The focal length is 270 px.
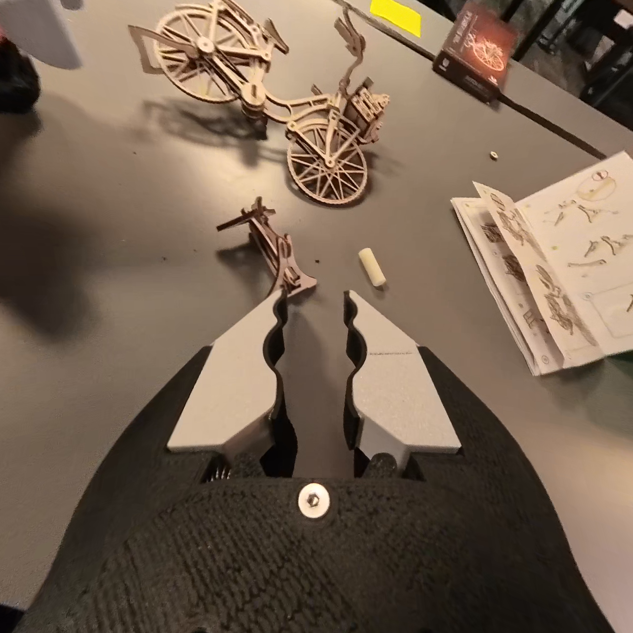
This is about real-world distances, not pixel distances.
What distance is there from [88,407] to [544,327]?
298mm

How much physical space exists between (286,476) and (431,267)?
0.588 feet

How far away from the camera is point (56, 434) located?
0.372 feet

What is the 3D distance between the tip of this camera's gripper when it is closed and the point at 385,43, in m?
0.398

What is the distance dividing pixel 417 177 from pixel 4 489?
1.085ft

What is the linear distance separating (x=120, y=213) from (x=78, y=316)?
67mm

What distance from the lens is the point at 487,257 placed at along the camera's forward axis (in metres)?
0.223

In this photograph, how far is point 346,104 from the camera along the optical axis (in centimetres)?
20.7

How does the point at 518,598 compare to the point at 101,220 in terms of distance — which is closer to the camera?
the point at 518,598

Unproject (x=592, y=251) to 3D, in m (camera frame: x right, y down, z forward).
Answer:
(0.248, -0.058, 0.238)

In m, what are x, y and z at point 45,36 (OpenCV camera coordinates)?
(-0.112, -0.116, 0.110)

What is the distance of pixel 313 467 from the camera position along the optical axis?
135mm

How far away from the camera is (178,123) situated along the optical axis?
198 millimetres

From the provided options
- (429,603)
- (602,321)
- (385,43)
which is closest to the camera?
(429,603)

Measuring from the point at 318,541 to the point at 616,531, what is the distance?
24.5 cm

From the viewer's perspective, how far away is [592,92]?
4.620 feet

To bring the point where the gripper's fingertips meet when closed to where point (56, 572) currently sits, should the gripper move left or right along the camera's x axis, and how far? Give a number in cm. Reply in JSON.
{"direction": "left", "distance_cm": 4.3}

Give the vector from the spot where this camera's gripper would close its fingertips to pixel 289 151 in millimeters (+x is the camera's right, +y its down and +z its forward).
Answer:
(-20, -110, 46)

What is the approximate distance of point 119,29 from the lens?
8.55 inches

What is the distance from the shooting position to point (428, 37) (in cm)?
38.9

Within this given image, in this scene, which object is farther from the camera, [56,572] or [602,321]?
[602,321]

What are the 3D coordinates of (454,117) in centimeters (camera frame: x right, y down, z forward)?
(16.5, -23.8, 31.8)

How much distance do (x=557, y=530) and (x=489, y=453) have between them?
15 mm

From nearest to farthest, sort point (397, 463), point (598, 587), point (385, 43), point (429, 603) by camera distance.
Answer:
point (429, 603), point (397, 463), point (598, 587), point (385, 43)

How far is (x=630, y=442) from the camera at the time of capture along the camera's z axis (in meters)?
0.199

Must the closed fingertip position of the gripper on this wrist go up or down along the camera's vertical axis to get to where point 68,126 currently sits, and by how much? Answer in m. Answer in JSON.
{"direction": "up", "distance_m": 0.109}

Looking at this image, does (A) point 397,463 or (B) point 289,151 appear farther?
(B) point 289,151
